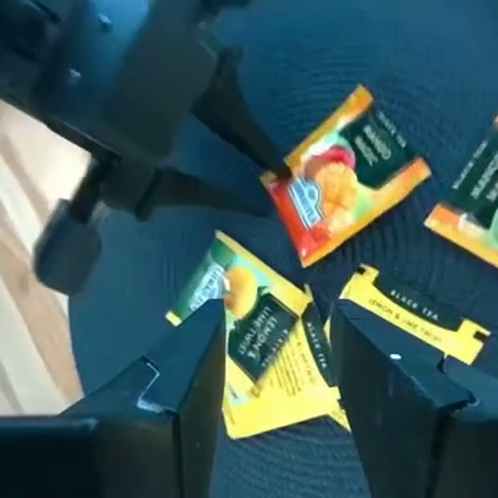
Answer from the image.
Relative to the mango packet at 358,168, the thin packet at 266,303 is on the left in the image.
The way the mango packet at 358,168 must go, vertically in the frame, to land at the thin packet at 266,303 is down.
